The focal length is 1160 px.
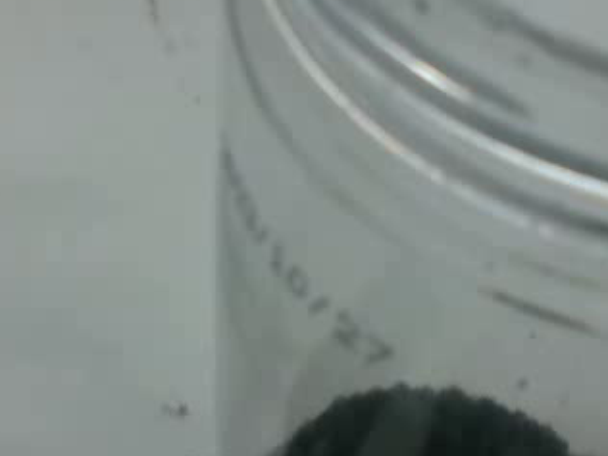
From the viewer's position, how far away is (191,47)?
43.4 centimetres

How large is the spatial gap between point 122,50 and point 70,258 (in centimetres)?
9.6

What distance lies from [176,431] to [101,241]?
7.5 centimetres

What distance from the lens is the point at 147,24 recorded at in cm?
44.0

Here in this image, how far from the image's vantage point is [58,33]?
43.3cm

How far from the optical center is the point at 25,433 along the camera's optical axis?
0.33 m

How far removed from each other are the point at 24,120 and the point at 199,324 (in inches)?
4.16

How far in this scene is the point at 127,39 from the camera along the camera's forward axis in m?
0.43

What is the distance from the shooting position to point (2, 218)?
379 mm

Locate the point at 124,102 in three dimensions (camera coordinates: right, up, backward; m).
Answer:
(-0.064, 0.045, -0.415)

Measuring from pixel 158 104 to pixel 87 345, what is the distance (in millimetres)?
103

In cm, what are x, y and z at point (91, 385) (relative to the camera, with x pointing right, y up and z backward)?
(-6.4, -4.7, -34.4)

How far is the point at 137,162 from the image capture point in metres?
0.40

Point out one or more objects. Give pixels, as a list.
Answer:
- jar (510, 289)

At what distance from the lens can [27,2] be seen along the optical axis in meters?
0.44
